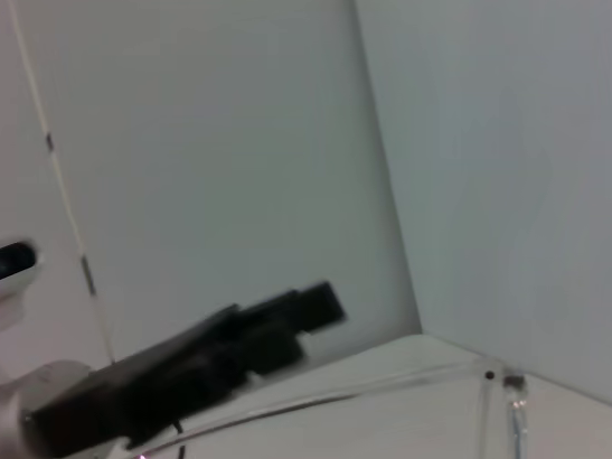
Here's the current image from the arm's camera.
Report the depth value at pixel (x=415, y=253). Measure in centimeters. Answer: about 81 cm
Tell me the distance from the viewpoint to pixel (x=280, y=52). Measure in centimeters. Answer: about 75 cm
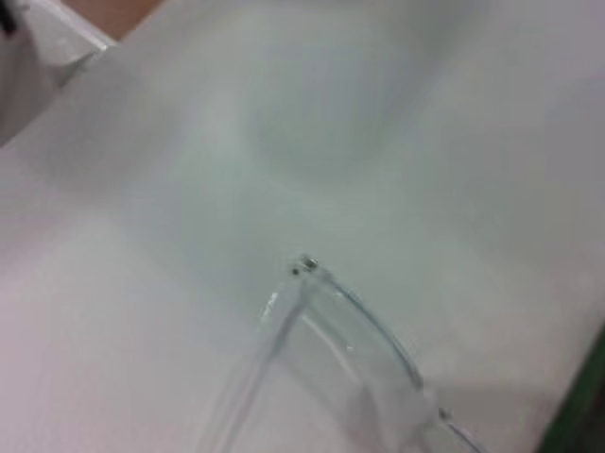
Report the depth value at pixel (x=418, y=200). Measure in centimeters. Answer: about 29 cm
Tell me the distance from the viewpoint to pixel (x=551, y=29). Measure in centimeters. Answer: about 32 cm
